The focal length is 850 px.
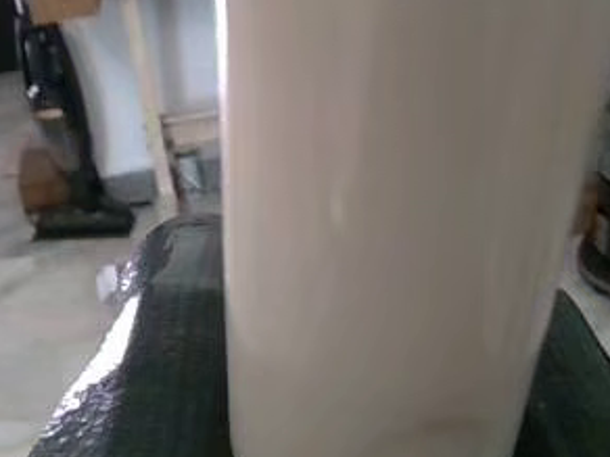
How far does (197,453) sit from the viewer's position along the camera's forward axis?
59 mm

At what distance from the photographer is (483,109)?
5.8 cm

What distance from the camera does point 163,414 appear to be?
6.1 centimetres

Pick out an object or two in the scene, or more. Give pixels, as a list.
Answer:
- broom handle [368,182]

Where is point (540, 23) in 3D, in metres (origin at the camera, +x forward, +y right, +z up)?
(0.056, 0.015, 0.013)

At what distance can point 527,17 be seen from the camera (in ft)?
0.181

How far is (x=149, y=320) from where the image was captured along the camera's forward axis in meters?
0.069

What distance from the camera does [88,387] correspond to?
6.6 cm

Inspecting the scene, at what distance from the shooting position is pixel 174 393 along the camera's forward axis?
6.3 centimetres

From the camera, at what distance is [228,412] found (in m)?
0.062
